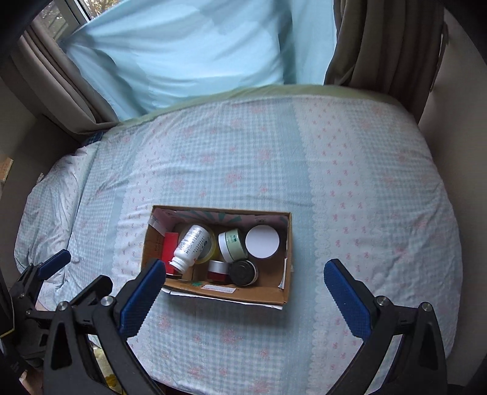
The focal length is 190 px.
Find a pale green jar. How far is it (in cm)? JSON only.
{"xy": [232, 244], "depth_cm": 37.3}
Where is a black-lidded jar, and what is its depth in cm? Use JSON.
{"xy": [243, 272], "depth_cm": 36.7}
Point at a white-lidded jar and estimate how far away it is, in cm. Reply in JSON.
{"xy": [262, 241], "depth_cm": 37.3}
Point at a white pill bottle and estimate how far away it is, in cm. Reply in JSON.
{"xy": [191, 246], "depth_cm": 37.7}
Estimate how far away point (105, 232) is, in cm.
54.4
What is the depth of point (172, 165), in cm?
57.0
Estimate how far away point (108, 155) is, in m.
0.706
